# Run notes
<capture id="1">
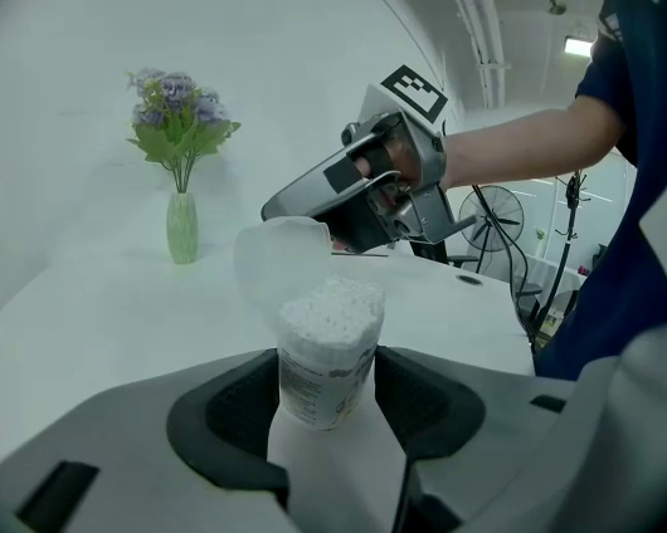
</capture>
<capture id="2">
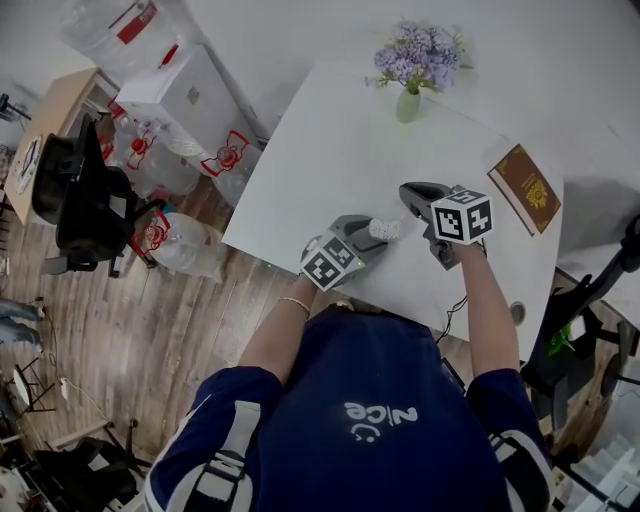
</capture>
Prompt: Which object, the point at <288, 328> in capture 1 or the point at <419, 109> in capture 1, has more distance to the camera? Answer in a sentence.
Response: Between the point at <288, 328> in capture 1 and the point at <419, 109> in capture 1, the more distant from the lens is the point at <419, 109> in capture 1.

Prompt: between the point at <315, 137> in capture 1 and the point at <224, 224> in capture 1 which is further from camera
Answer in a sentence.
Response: Measured from the camera, the farther of the point at <315, 137> in capture 1 and the point at <224, 224> in capture 1 is the point at <315, 137> in capture 1.

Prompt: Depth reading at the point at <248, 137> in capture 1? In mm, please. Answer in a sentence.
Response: From the look of it, the point at <248, 137> in capture 1 is 414mm from the camera.

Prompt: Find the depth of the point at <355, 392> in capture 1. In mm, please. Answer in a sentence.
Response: The z-distance from the camera to the point at <355, 392> in capture 1 is 85mm.

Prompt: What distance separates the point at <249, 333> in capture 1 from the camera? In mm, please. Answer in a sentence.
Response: The point at <249, 333> in capture 1 lies at roughly 175mm from the camera.

